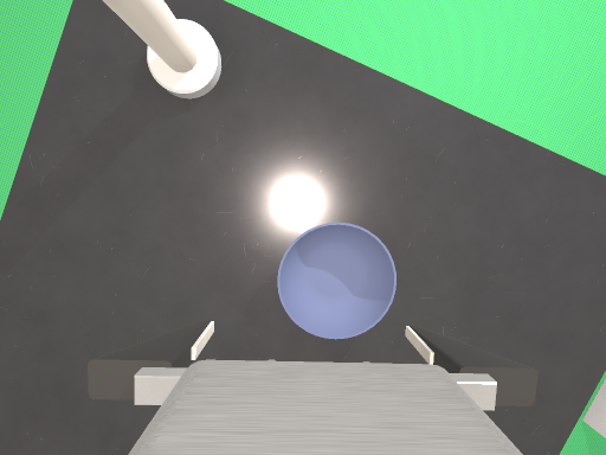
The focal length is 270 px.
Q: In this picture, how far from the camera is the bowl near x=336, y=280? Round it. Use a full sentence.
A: The z-distance from the camera to the bowl near x=336, y=280 is 15in.
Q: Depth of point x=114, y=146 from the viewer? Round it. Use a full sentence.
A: The camera's distance to point x=114, y=146 comes out to 15in.
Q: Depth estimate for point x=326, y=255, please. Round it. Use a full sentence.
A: From where the picture was taken, point x=326, y=255 is about 15in away.
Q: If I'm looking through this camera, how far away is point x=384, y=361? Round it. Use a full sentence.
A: Point x=384, y=361 has a depth from the camera of 16in.
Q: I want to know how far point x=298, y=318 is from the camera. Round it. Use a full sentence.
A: Point x=298, y=318 sits 14in from the camera.
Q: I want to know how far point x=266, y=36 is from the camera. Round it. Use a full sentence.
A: Point x=266, y=36 has a depth from the camera of 14in.
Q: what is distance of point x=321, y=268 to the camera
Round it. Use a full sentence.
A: The camera is separated from point x=321, y=268 by 15in.
